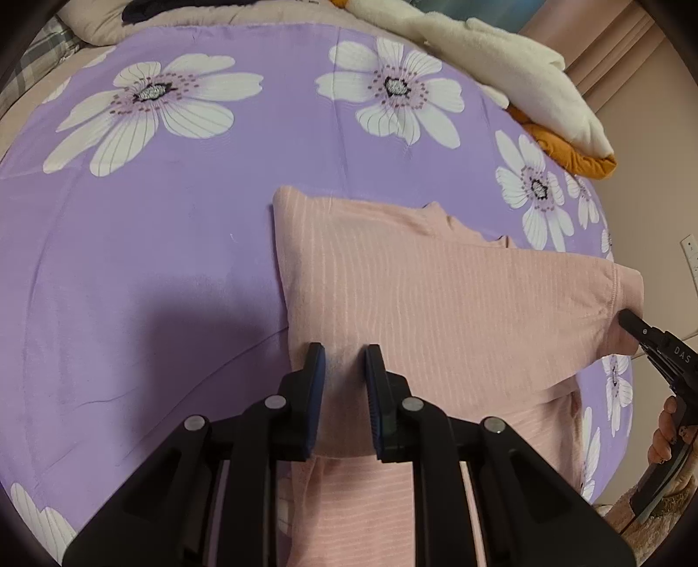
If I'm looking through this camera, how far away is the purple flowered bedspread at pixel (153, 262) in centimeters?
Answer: 12.7 centimetres from the camera.
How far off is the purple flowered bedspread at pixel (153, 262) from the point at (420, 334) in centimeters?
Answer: Roughly 17.1 centimetres.
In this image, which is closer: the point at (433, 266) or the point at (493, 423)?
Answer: The closer one is the point at (493, 423).
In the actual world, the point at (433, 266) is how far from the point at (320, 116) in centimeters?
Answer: Estimated: 19.5 centimetres.
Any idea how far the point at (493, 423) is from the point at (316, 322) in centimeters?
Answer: Around 9.5 centimetres, point to point.
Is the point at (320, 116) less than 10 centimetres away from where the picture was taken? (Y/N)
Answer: N
